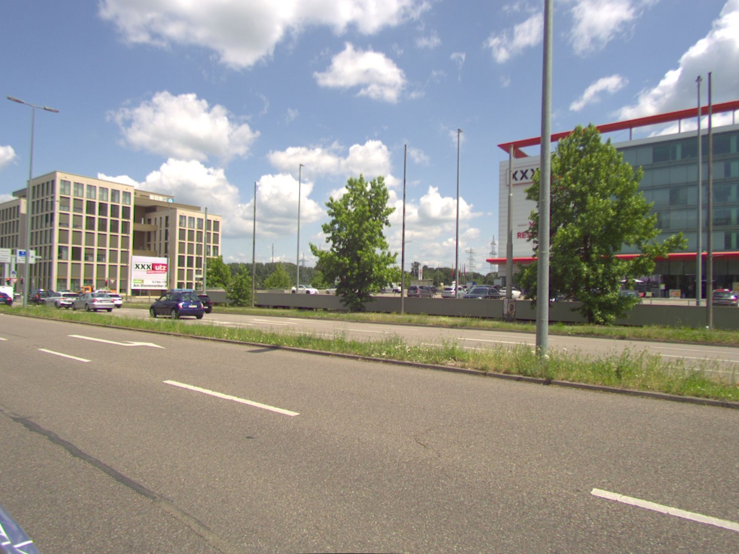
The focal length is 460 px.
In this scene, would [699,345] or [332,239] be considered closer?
[699,345]

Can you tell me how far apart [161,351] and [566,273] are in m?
19.5

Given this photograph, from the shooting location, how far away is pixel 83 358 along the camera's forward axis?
9500 millimetres

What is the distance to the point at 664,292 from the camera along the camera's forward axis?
238 feet

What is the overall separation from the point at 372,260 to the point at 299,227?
16.6m

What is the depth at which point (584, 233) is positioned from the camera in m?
22.8

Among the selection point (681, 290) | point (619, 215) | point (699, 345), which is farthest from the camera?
point (681, 290)

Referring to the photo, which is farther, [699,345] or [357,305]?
[357,305]

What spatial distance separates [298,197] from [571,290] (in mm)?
28481

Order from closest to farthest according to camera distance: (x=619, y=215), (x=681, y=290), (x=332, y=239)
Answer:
(x=619, y=215)
(x=332, y=239)
(x=681, y=290)

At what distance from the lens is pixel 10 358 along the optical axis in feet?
31.2

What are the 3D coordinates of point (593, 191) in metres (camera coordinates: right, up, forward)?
(11.42, 4.24, 24.03)

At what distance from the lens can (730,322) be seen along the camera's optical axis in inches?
1011

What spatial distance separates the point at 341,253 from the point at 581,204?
1661 cm

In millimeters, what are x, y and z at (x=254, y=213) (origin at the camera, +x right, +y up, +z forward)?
(-10498, 5689, 41667)

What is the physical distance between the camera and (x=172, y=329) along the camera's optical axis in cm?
1458

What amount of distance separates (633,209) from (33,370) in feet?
79.4

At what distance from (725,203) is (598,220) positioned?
61.2m

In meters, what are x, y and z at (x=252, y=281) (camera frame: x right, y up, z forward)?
(-10.64, -0.39, 41.29)

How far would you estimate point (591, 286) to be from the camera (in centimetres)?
2485

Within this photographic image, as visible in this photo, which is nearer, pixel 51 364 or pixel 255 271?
pixel 51 364

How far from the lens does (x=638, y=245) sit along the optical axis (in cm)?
2518

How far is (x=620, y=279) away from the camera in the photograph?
24.0m
